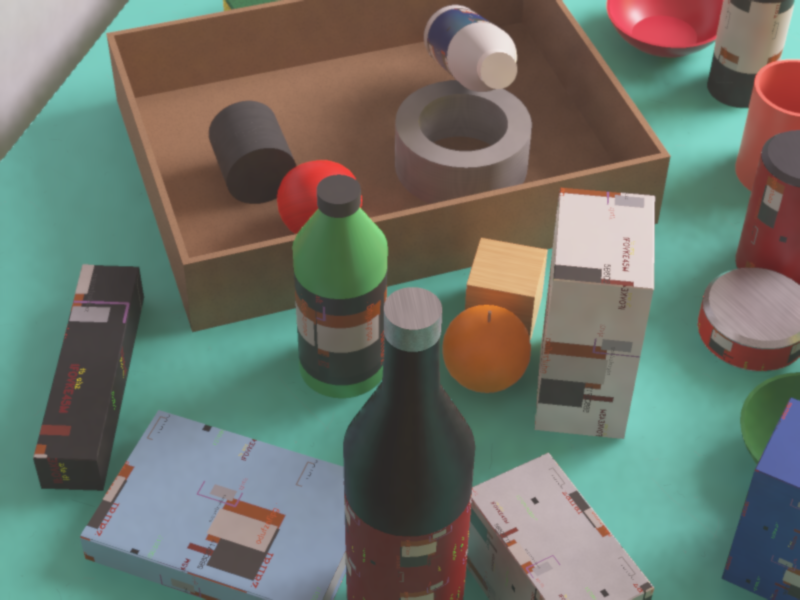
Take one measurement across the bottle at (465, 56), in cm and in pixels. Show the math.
Real size ≈ 5.3 cm
Opposite edges: (450, 74), (493, 25)
Size in the image = √((493 - 450)² + (74 - 25)²) = 65 px
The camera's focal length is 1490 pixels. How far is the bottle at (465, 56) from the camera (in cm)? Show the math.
Distance = focal length · real size / size in the image = 1490 · 5.3 / 65 = 121.5 cm
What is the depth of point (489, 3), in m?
1.412
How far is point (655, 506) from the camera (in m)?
1.054
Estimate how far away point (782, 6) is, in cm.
128.2
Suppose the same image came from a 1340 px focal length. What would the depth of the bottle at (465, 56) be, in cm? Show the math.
Distance = focal length · real size / size in the image = 1340 · 5.3 / 65 = 109.3 cm
